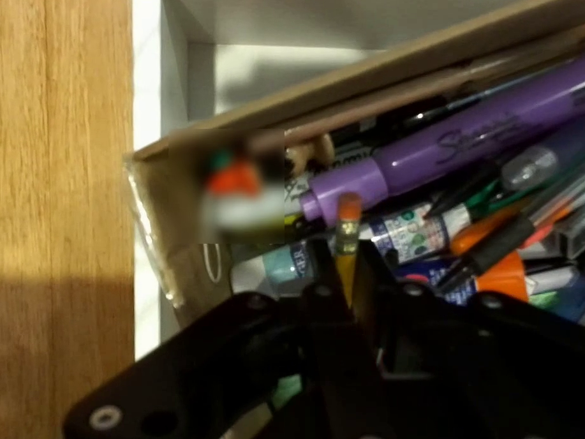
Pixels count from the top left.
Estimate the distance that separates the purple marker at (483, 131) and the surface at (318, 146). Roughly is fine. Spell it out.
=> Fifty-three millimetres
Estimate the distance that separates the surface at (309, 152) and the surface at (214, 140). Roughly is fine. Spell it out.
=> Thirty-eight millimetres
Estimate the distance that separates the surface at (399, 227) and the surface at (115, 53). Roughly is fine. Spell it out.
=> Five hundred eighty-two millimetres
Estimate the distance that separates the surface at (34, 71) and the surface at (229, 247). Roughly is fine. Spell it out.
=> Five hundred eighty-five millimetres
Would you say the purple marker at (483, 131) lies more than 300 millimetres from where the camera is? Yes or no?
=> No
